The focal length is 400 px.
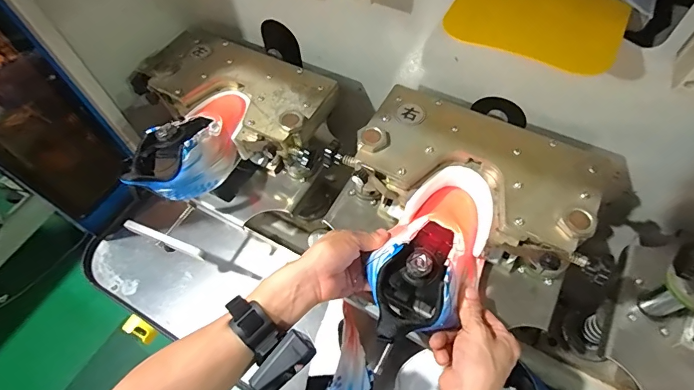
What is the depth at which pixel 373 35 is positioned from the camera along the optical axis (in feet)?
1.896

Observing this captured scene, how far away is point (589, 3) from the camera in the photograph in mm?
380

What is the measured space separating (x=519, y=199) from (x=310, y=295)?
0.259m

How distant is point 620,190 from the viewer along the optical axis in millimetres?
557

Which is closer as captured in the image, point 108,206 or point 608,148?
point 608,148

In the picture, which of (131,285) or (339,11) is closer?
(339,11)

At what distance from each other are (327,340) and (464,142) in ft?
1.257

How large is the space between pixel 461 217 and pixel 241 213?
329 millimetres

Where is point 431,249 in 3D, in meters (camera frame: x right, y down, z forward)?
(0.098, 0.063, 0.459)

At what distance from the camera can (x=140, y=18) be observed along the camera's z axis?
68.4 cm

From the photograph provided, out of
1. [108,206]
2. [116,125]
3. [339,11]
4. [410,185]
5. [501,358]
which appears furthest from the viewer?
[108,206]

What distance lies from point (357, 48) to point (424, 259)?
35.3cm

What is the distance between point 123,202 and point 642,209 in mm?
889

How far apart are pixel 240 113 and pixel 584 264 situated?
496 millimetres

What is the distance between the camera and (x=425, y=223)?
490 mm

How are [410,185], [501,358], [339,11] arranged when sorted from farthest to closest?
[339,11] → [410,185] → [501,358]

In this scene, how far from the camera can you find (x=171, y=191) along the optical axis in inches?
21.75

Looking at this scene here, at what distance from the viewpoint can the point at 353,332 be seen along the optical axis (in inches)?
21.59

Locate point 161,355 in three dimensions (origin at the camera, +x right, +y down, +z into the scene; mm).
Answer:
(-185, 160, 395)

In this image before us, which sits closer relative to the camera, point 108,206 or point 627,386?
point 627,386

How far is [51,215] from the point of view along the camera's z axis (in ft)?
5.333

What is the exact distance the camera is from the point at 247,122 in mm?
574

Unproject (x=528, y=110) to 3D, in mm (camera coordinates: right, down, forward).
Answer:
(260, -121, 569)
